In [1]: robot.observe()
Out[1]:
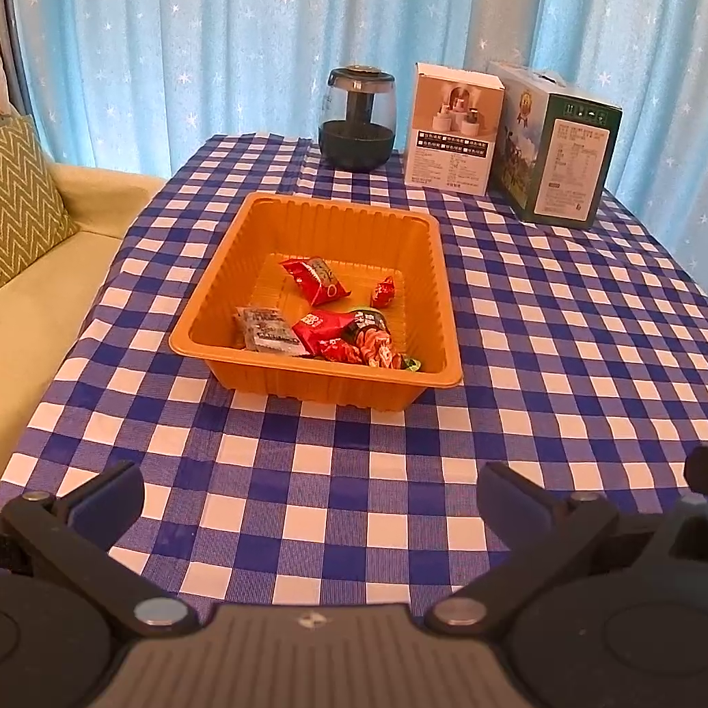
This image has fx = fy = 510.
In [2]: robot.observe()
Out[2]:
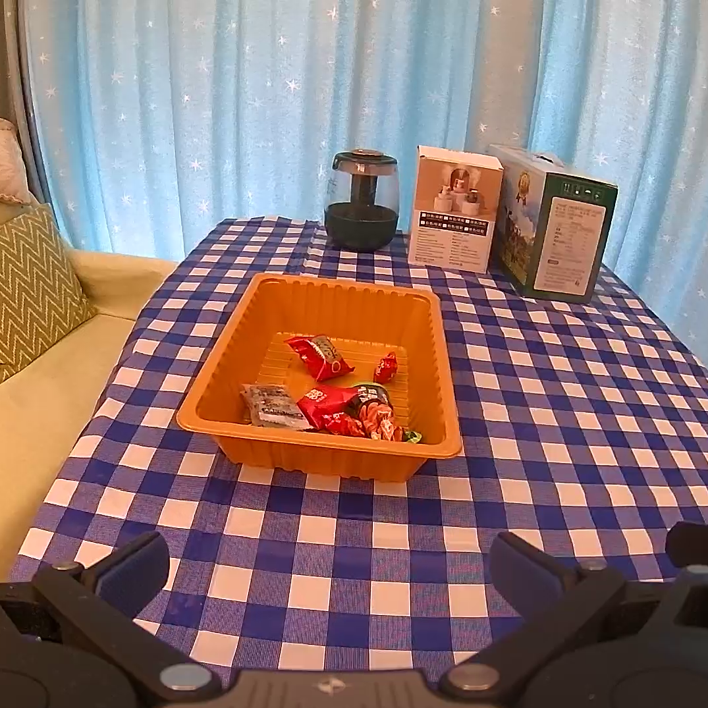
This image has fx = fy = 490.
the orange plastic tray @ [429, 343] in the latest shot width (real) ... 218 millimeters
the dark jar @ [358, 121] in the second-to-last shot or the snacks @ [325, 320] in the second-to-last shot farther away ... the dark jar
